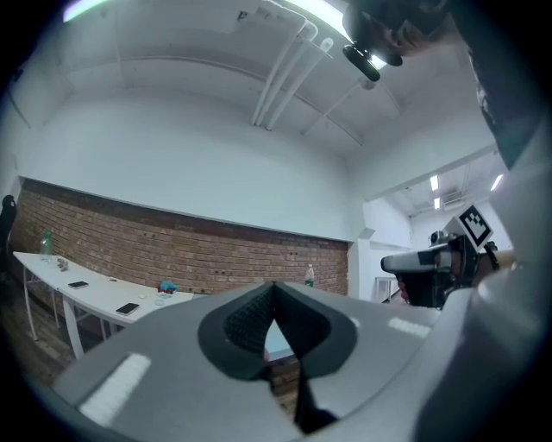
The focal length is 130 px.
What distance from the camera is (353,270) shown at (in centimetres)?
171.8

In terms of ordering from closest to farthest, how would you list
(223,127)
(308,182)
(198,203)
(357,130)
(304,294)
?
1. (304,294)
2. (198,203)
3. (223,127)
4. (308,182)
5. (357,130)

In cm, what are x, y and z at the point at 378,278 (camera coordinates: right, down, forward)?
(205.7, 114.3, 205.9)

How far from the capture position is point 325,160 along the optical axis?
6.347 feet

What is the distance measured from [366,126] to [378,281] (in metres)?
2.910

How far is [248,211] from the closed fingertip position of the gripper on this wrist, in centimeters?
109.3

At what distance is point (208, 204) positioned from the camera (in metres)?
1.017

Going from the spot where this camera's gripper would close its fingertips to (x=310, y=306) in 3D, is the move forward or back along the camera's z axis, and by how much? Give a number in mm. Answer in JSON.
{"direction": "back", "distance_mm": 41}

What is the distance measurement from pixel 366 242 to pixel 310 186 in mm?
1335

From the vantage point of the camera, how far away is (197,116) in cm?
110.6

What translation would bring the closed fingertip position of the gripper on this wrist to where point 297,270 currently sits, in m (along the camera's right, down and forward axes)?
(0.254, 0.509, 1.294)

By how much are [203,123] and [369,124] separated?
2.520m

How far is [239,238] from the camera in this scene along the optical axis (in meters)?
1.204

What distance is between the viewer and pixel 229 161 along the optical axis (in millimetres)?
1186

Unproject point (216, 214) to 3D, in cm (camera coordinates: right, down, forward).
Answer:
(-49.2, -5.5, 102.9)

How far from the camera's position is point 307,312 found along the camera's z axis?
0.227 feet

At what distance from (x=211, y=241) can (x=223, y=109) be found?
1624 millimetres

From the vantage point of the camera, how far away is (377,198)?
68.77 inches

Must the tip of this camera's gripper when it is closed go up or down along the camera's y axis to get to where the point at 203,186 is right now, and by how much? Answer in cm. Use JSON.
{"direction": "up", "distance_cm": 35.9}

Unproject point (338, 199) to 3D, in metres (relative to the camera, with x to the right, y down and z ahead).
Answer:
(0.960, -0.322, 1.829)

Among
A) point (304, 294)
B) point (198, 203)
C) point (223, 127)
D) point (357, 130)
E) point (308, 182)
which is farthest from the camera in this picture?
point (357, 130)

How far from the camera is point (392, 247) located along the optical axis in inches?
106.10

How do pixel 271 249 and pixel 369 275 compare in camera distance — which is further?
pixel 369 275

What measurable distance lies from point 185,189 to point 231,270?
2.674 ft

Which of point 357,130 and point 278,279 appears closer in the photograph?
point 278,279

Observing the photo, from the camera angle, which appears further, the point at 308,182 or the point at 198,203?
the point at 308,182

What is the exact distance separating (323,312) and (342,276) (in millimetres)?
2067
